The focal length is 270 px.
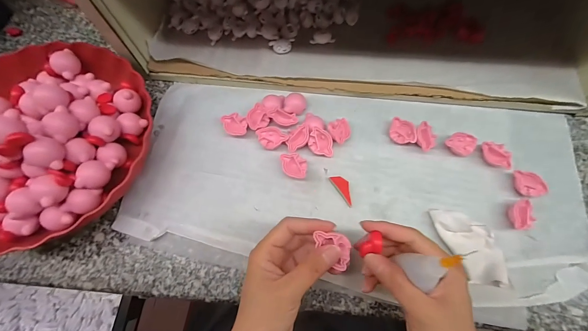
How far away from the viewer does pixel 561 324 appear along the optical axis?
0.261 meters

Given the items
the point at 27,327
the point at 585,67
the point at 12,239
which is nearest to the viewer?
the point at 12,239

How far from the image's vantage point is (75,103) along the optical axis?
28.5 cm

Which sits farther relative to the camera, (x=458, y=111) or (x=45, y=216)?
(x=458, y=111)

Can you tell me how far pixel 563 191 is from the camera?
0.308m

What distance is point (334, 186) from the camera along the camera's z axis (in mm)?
304

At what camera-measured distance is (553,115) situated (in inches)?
13.38

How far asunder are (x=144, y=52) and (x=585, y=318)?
22.04 inches

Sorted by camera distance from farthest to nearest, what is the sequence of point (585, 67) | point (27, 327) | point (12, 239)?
point (27, 327) > point (585, 67) > point (12, 239)

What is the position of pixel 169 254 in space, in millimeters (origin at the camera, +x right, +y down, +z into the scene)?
(-134, 96, 286)

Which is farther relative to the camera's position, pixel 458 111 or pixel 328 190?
pixel 458 111

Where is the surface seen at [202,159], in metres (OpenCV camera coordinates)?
(-0.108, -0.008, 0.316)

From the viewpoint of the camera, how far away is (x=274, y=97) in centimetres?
33.8

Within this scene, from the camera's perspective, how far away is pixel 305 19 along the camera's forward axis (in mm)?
365

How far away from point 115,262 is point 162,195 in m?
0.082

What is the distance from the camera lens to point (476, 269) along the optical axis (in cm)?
26.8

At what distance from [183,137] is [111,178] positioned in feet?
0.289

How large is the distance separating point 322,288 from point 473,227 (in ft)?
0.565

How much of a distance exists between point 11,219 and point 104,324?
28.2 centimetres

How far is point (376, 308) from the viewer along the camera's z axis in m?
0.267

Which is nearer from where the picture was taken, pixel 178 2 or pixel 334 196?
pixel 334 196

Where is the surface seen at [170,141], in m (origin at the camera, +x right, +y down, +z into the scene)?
(-0.152, -0.029, 0.326)

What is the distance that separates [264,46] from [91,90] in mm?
216
